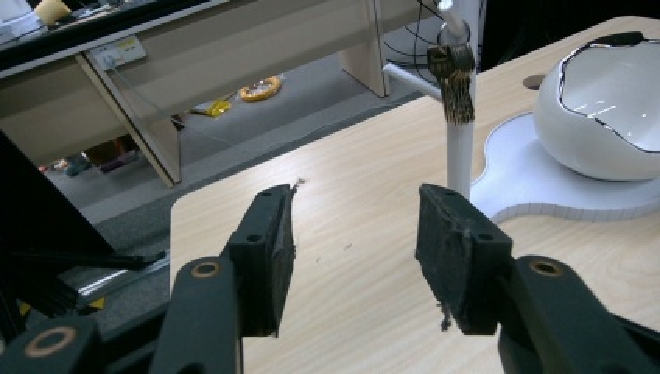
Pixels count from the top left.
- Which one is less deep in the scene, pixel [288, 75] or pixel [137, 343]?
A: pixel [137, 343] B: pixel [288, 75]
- A
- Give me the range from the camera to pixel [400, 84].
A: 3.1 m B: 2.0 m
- B
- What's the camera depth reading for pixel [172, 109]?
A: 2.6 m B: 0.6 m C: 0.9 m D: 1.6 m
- D
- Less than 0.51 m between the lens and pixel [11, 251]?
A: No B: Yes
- A
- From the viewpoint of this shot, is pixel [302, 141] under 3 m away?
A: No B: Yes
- B
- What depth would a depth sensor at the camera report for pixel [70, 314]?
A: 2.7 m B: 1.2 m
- B
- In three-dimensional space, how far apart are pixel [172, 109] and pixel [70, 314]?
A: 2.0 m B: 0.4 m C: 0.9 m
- C
